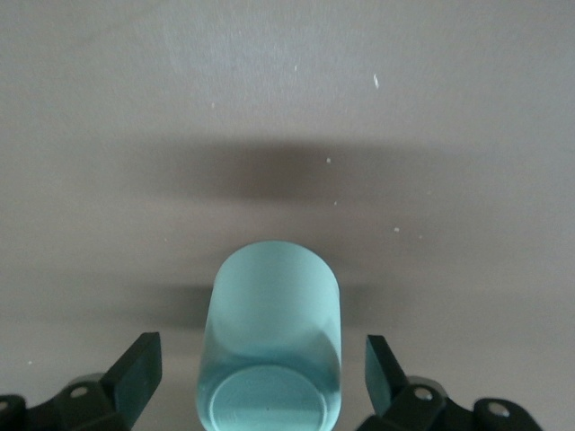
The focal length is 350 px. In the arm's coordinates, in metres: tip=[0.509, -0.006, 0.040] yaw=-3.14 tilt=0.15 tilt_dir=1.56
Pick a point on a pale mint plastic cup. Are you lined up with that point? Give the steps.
Pale mint plastic cup: at (270, 367)
Going straight down, the gripper lands at: (266, 343)
Error right in the image ≈ 0.004 m
Error up in the image ≈ 0.020 m (as if seen from straight overhead; perspective puts the point's pixel below the landing spot)
Image right, in the arm's axes = (cos(yaw), sin(yaw)) = (cos(-3.14), sin(-3.14)) = (-1.000, -0.002)
Image up, in the arm's axes = (-sin(yaw), cos(yaw)) = (0.002, -1.000)
Move = error right * image right + error up * image up = 0.004 * (-1.000, -0.002) + 0.020 * (0.002, -1.000) = (-0.004, -0.020) m
Goal = tip + move = (0.509, -0.006) + (-0.004, -0.020) = (0.505, -0.026) m
Distance to move = sqrt((-0.004)^2 + (-0.020)^2) = 0.02040 m
Lined up (within 0.02 m)? 0.02040 >= 0.02, so no
